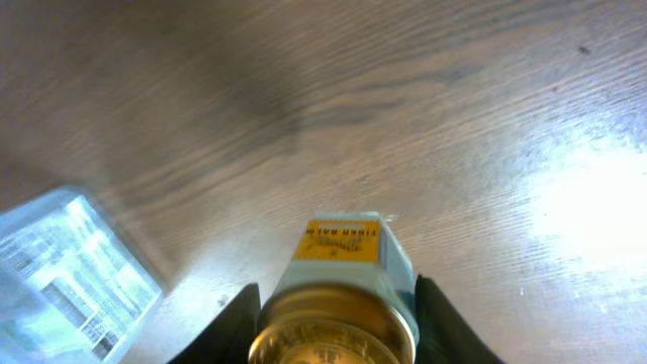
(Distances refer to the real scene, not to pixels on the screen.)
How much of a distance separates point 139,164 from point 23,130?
8.7cm

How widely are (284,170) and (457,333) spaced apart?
144mm

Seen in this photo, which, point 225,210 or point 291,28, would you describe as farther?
point 225,210

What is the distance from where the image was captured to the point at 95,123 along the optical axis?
0.209 metres

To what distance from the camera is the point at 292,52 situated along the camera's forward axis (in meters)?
0.166

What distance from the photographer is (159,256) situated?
0.814 feet

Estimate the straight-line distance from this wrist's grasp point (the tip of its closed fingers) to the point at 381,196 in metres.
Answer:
0.105

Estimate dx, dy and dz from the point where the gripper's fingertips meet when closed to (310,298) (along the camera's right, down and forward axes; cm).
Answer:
(-0.2, -0.9, -2.2)

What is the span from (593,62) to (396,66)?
8.4 centimetres

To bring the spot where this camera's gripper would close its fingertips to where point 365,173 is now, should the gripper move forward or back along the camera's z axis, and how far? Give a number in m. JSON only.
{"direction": "forward", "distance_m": 0.091}

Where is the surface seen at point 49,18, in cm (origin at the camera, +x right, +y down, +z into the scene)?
(-15.4, -9.2, 18.5)

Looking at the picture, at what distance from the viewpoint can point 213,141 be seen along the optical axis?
0.197 meters

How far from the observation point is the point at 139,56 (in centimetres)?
18.3

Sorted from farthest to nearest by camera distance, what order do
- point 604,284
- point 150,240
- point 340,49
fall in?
point 150,240 > point 604,284 > point 340,49

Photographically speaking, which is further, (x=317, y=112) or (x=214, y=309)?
(x=214, y=309)

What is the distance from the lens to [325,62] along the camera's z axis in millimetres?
165

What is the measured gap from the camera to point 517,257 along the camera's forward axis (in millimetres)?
189

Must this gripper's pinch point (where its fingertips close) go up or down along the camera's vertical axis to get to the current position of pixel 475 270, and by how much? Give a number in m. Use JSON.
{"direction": "down", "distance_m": 0.020}

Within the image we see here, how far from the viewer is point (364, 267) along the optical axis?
0.081 m

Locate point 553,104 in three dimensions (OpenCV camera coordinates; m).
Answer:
(0.109, -0.036, 0.152)

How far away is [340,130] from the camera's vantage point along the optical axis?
17.8cm

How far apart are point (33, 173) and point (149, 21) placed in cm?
15.6

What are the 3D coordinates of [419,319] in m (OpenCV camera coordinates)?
(0.023, 0.032, 0.076)

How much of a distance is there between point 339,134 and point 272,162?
0.044 metres

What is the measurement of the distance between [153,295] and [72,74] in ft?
0.527

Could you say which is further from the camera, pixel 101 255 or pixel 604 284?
pixel 101 255

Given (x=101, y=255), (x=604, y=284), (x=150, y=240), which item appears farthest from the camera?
(x=150, y=240)
